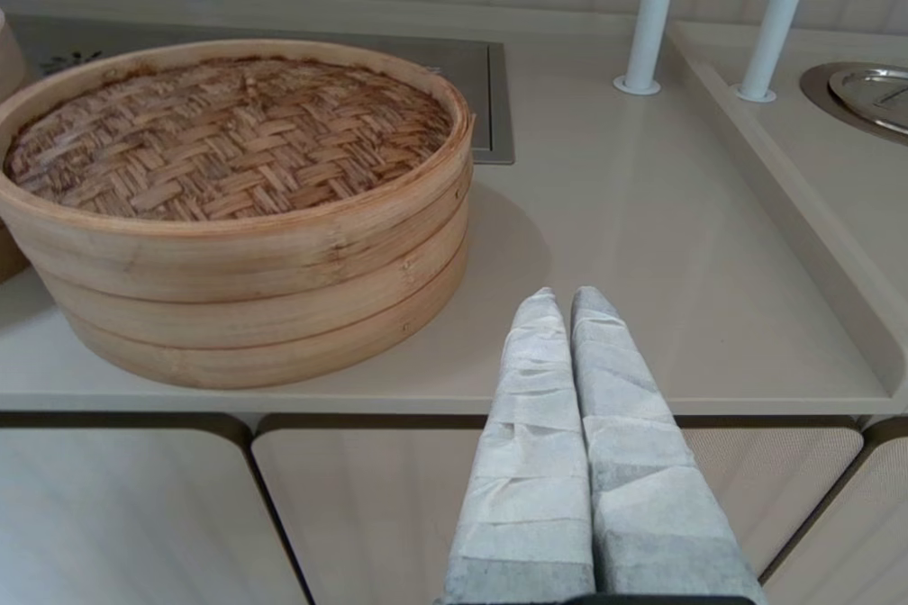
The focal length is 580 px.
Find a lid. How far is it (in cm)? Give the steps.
Pixel: (222, 135)
Opposite edges: (7, 154), (450, 122)
Apparent span = √((450 - 7)² + (154 - 122)²) = 444 px
Real span ≈ 24.5 cm
Depth = focal length · real span / apparent span = 580 · 24.5 / 444 = 32.0 cm
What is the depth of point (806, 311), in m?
0.39
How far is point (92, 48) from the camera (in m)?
0.68
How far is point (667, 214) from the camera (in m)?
0.47
